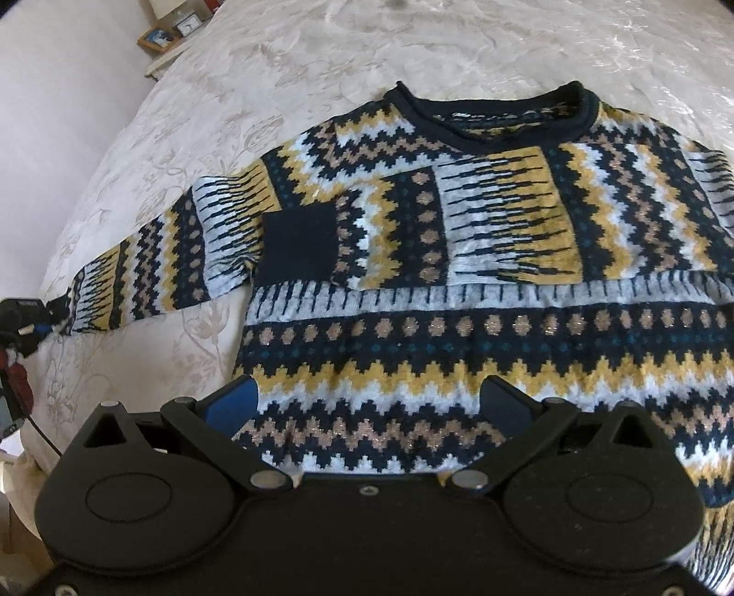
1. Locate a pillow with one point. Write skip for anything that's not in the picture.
skip
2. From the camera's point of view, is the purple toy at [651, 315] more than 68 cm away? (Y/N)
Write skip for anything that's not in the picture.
skip
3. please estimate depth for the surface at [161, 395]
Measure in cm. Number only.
25.2
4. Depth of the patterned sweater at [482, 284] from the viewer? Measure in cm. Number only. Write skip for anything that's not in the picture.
20.3
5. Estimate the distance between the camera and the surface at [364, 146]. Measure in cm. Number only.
28.0
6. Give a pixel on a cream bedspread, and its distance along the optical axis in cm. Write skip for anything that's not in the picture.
[275, 68], 40.9 cm
